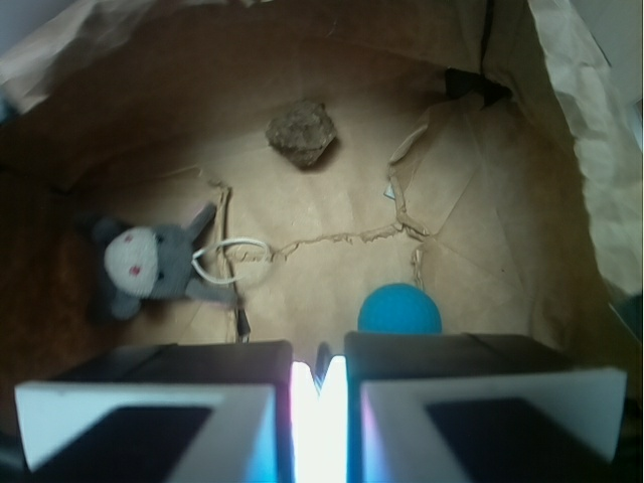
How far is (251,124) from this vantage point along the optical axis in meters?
0.195

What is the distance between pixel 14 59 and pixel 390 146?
0.174m

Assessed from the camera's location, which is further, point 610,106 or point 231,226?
point 231,226

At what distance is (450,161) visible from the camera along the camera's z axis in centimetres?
18.6

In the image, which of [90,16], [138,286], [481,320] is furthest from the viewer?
[481,320]

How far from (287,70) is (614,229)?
0.534 feet

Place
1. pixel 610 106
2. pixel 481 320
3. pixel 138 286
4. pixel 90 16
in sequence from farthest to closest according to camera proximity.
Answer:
pixel 481 320 > pixel 138 286 > pixel 90 16 > pixel 610 106

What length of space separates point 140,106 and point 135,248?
7.8 centimetres

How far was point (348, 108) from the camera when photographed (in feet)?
0.637

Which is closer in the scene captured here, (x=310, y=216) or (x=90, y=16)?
(x=90, y=16)

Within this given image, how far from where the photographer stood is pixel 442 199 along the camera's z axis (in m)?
0.186

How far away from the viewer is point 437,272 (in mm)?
183

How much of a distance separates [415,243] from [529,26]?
0.377 ft

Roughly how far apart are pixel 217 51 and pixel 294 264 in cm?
11.5

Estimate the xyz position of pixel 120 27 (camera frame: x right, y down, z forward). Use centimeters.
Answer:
(-6.5, -7.6, 10.8)

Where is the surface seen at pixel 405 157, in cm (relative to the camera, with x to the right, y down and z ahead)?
(5.5, -5.0, 18.5)

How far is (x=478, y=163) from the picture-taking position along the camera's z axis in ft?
0.601

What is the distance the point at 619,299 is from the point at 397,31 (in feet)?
0.411

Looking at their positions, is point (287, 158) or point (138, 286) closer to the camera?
point (138, 286)

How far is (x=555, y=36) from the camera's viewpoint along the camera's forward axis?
8.3 centimetres

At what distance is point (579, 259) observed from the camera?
0.491 ft

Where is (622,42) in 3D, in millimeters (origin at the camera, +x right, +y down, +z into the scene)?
(167, -108, 148)

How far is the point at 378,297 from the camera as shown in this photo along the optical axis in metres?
0.160
